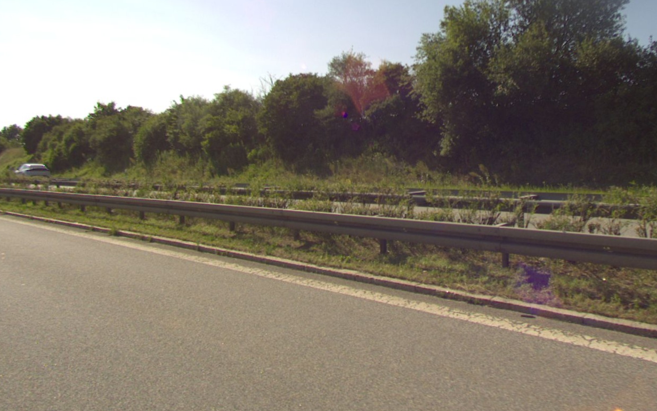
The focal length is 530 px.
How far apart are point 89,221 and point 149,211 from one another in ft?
9.03

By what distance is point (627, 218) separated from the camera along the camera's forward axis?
6.10 metres

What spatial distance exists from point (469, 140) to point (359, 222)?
22019 millimetres

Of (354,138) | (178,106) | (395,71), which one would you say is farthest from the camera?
(178,106)

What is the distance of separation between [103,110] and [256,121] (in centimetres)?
4452

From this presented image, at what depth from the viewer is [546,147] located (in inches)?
950

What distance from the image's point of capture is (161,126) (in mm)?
55807

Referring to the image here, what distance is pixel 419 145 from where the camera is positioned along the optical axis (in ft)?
100

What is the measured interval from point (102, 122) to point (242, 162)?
32713 mm

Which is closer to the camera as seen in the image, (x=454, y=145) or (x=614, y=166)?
(x=614, y=166)

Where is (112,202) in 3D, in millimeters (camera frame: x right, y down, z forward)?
(-5342, -95, 13957)

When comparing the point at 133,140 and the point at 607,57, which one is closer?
the point at 607,57

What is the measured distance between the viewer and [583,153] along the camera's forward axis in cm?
2275

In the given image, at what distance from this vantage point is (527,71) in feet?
71.9

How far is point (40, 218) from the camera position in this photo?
54.6ft

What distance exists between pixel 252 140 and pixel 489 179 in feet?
79.0

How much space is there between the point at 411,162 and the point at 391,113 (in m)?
3.21

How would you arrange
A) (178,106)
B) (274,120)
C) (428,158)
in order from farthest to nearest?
(178,106)
(274,120)
(428,158)

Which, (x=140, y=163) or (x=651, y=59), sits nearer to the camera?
(x=651, y=59)

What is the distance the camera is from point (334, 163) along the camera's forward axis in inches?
1340

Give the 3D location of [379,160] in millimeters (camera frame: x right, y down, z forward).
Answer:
(2997, -2601, 31004)

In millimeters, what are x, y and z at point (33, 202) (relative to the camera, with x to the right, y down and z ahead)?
(-10374, -173, 20077)

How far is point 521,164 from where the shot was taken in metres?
24.5
